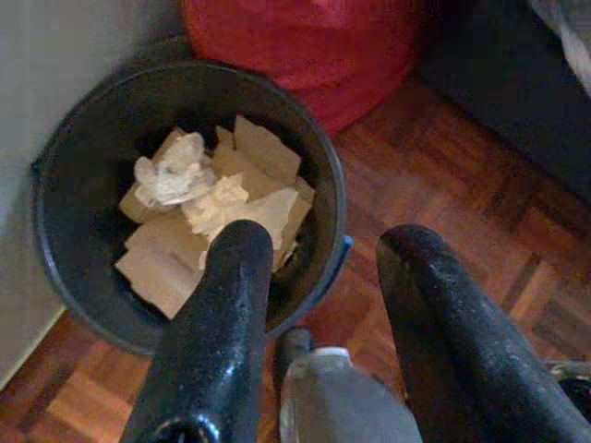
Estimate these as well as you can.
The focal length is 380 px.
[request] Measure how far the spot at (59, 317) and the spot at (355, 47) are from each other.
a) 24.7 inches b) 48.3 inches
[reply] a
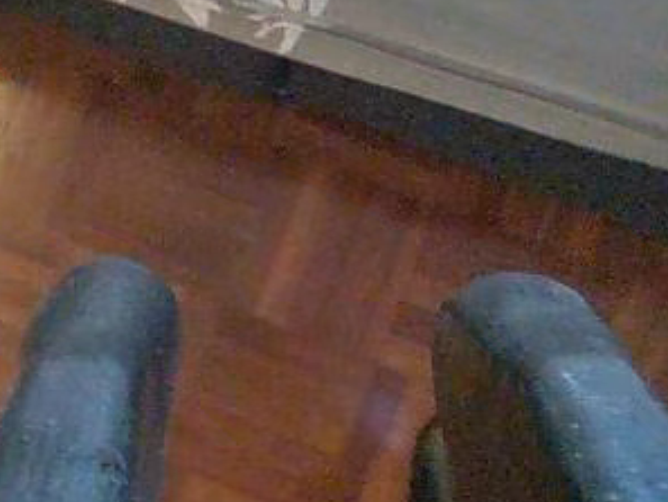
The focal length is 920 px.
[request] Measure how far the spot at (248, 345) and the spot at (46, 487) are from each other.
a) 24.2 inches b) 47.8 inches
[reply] a
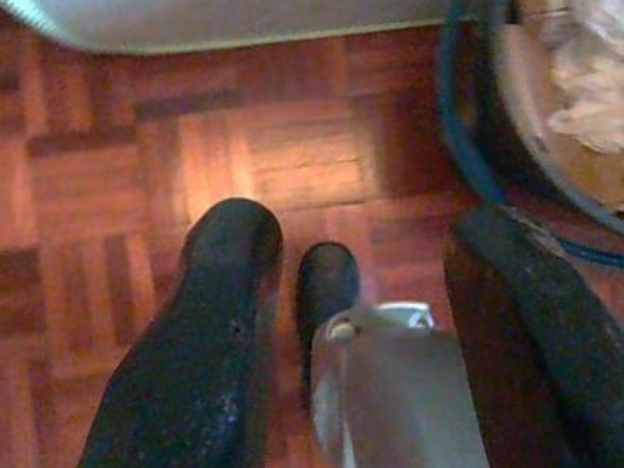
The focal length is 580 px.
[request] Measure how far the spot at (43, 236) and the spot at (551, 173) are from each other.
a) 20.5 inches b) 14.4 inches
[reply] a
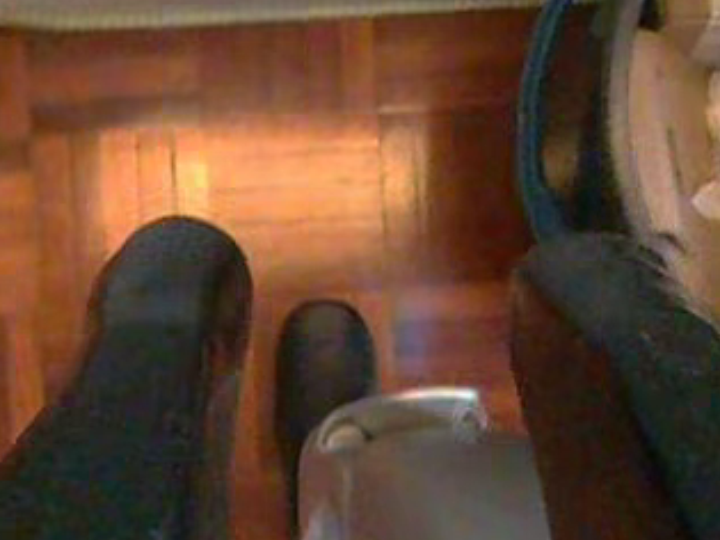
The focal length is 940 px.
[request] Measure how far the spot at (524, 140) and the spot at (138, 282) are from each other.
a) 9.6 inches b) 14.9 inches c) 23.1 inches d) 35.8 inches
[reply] b
